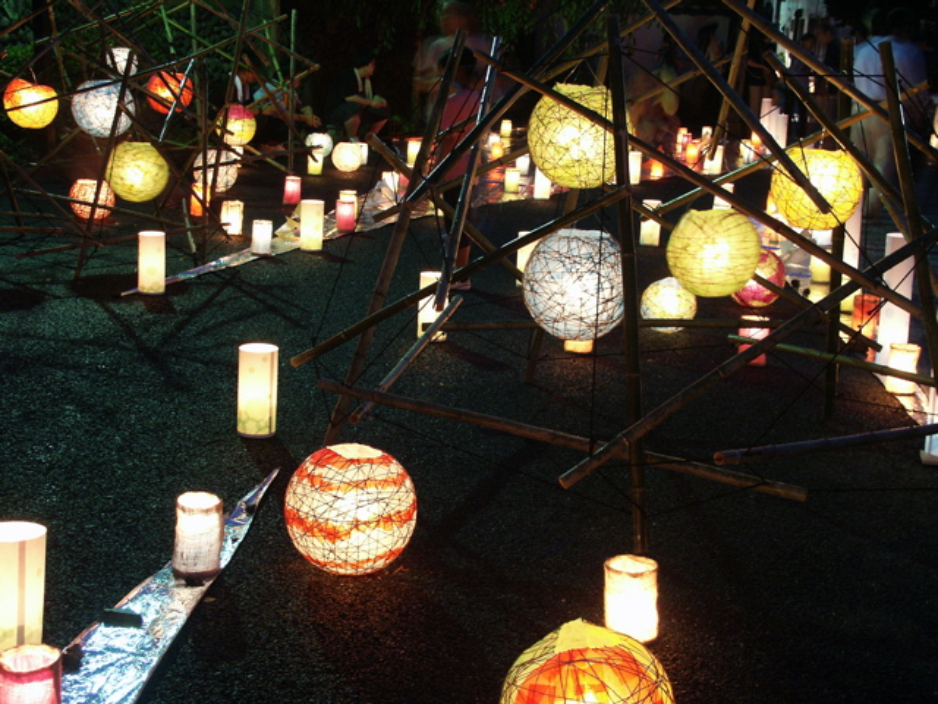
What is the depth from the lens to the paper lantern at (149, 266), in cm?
726.0
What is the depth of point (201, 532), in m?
3.601
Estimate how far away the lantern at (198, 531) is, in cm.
366.1
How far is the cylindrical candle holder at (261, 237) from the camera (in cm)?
873.1
